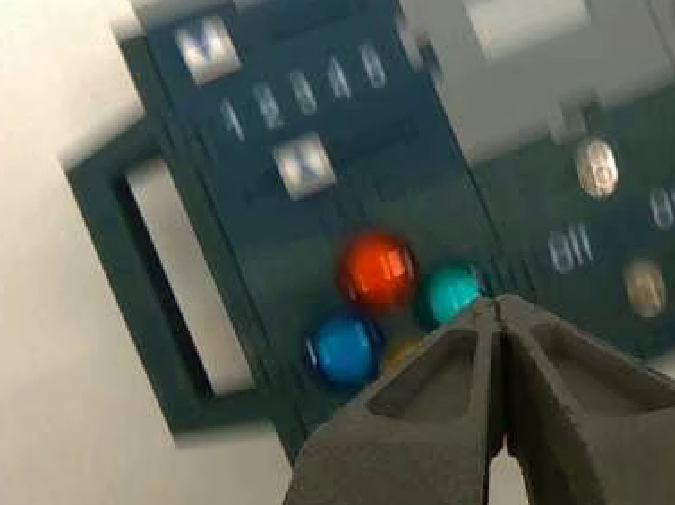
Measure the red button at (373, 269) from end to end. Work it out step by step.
Physical size ~ 3.1 cm
Opposite edges: (342, 255), (414, 287)
Apparent size = sqrt((414 - 342)**2 + (287 - 255)**2) = 79 px
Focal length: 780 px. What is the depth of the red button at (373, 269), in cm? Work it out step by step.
Depth = focal length * physical size / apparent size = 780 * 3.1 / 79 = 30.6 cm
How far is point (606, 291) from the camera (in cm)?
32.1
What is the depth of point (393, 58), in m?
0.316
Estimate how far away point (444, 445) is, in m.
0.082
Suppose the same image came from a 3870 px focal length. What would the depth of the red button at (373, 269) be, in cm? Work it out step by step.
Depth = focal length * physical size / apparent size = 3870 * 3.1 / 79 = 151.9 cm
